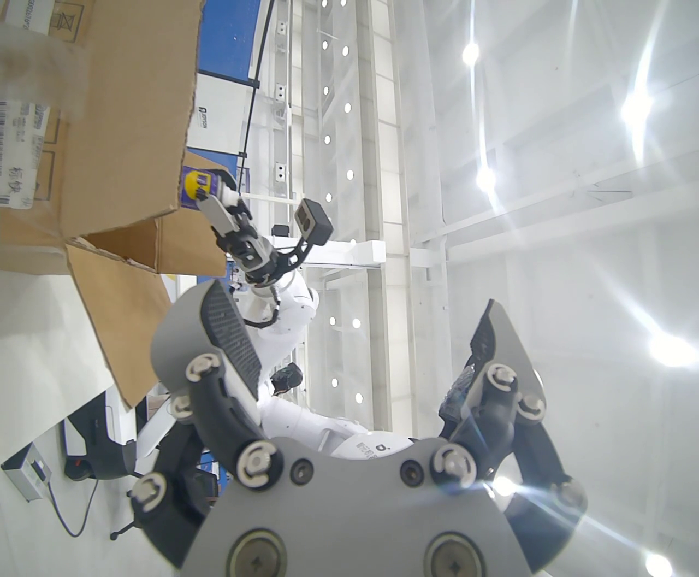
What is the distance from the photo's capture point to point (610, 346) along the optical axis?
2554 millimetres

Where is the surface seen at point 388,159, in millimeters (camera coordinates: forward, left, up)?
(4758, -578, 2368)

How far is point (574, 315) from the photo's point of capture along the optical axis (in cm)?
282.9

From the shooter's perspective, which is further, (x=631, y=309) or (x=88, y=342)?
(x=631, y=309)

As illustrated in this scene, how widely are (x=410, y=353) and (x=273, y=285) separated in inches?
191.19

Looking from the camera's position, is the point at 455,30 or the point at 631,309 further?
the point at 455,30

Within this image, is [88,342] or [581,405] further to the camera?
[581,405]

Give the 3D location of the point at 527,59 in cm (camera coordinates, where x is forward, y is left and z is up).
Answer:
(293.5, -208.2, 280.3)

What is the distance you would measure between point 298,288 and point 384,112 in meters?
5.376

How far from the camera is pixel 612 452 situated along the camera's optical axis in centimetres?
247.7

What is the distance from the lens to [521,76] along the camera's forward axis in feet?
9.908

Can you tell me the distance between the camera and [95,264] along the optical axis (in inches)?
6.80

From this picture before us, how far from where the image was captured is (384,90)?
4681mm

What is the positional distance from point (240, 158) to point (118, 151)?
14.194 feet

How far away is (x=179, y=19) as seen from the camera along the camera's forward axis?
0.119 metres

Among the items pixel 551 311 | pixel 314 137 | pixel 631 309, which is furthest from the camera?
pixel 314 137

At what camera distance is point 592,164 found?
257.5cm

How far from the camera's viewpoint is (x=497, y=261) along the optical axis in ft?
11.665

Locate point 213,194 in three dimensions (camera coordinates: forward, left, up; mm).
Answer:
(289, 163, 107)

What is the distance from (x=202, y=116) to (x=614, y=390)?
5.432 m

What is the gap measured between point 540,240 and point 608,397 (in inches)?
73.20

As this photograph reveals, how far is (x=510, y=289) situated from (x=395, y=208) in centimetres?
244.4

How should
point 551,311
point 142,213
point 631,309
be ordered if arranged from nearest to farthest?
1. point 142,213
2. point 631,309
3. point 551,311
